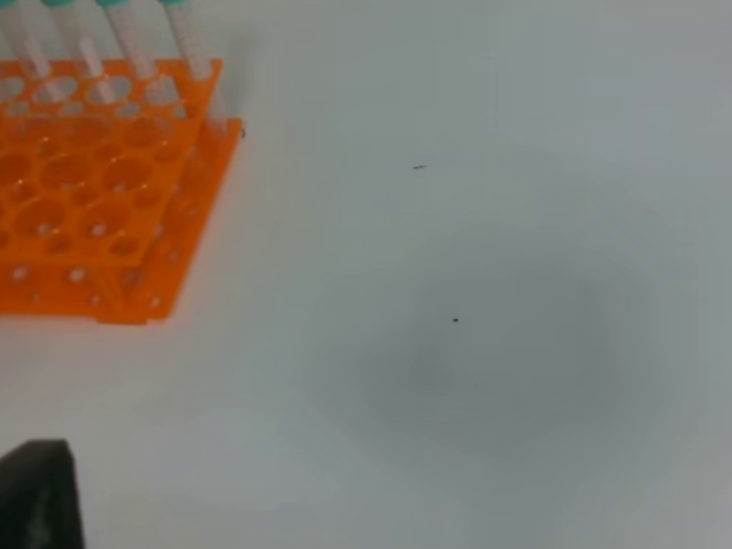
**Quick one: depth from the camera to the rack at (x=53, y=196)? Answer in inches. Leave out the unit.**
19.3

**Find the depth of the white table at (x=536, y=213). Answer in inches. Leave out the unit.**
20.0

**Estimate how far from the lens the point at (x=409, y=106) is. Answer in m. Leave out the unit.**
0.589

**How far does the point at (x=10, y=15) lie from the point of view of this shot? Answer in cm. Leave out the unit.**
54.2

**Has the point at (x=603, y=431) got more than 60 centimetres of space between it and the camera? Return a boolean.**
false

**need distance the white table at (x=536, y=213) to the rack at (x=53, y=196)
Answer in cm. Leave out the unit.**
27.0

